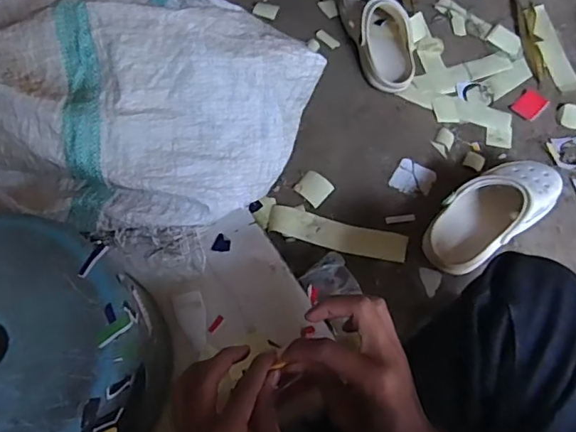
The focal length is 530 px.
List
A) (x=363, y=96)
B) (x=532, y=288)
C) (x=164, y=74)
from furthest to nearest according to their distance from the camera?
1. (x=363, y=96)
2. (x=164, y=74)
3. (x=532, y=288)

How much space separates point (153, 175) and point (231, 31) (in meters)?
0.178

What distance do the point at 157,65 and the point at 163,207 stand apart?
147 mm

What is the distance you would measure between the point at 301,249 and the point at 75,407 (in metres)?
0.400

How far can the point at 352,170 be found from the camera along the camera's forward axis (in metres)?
0.807

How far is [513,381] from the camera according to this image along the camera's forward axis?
1.519 ft

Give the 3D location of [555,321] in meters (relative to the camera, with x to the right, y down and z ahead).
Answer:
(0.240, 0.095, 0.473)

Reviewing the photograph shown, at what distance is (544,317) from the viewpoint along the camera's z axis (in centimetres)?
47.7

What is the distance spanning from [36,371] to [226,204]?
0.247 m

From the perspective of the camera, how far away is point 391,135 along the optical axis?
0.853m

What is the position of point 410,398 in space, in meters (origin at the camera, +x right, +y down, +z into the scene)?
(0.098, 0.146, 0.423)

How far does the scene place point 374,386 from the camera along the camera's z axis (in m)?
0.397

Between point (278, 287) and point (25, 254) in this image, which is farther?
point (278, 287)

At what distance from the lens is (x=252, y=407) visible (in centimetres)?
41.4

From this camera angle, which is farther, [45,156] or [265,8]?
[265,8]

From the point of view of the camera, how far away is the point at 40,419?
391 millimetres

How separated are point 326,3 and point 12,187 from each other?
2.185ft

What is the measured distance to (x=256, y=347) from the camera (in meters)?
0.579

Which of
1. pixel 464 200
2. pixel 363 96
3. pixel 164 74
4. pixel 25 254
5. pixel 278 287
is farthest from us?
pixel 363 96

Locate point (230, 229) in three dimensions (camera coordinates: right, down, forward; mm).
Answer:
(-69, 16, 633)

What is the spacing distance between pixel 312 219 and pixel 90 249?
1.238 ft

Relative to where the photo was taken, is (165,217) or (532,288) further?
(165,217)

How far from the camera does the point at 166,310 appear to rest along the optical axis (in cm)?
58.5
